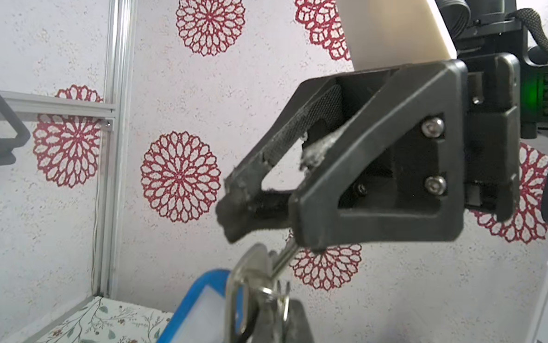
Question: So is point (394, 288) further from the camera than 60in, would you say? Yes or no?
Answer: No

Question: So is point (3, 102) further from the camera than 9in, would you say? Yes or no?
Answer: Yes

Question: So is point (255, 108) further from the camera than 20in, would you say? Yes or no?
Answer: Yes

